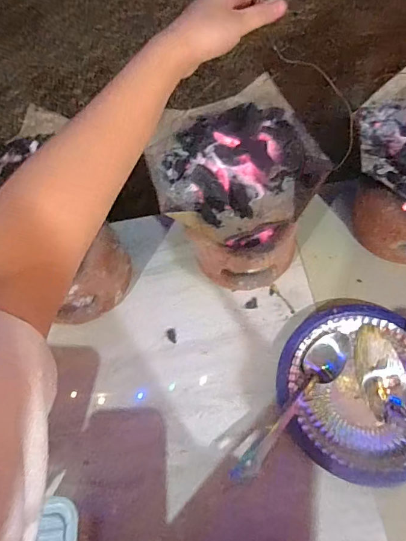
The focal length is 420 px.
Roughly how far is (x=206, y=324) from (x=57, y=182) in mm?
479

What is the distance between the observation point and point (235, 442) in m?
0.616

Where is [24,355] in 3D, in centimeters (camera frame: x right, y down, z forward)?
(-9.7, 4.6, 24.3)

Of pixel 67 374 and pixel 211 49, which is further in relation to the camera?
pixel 67 374

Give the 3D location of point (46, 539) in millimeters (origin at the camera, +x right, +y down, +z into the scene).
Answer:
(-169, 294, 499)

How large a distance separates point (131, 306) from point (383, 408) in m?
0.484

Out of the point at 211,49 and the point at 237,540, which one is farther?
the point at 237,540

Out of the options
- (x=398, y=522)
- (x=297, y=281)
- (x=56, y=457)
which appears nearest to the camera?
(x=398, y=522)

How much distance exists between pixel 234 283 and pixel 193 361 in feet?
0.469

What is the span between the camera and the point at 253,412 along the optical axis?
2.063 ft

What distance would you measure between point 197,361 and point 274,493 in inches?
8.46

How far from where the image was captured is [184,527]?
0.576 metres

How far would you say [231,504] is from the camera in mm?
585

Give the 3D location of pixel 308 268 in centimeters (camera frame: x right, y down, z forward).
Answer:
(19.1, -0.4, 73.6)

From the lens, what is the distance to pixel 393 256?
0.691 metres

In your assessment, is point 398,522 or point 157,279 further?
point 157,279

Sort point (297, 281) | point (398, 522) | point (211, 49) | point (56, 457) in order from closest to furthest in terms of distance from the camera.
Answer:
1. point (211, 49)
2. point (398, 522)
3. point (56, 457)
4. point (297, 281)

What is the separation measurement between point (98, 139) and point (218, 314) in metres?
0.477

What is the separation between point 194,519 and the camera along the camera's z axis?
1.904ft

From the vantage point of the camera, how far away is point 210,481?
1.963ft

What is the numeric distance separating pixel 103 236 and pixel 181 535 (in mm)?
416

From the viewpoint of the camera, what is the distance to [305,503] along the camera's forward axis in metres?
0.568

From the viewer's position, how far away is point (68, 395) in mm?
667
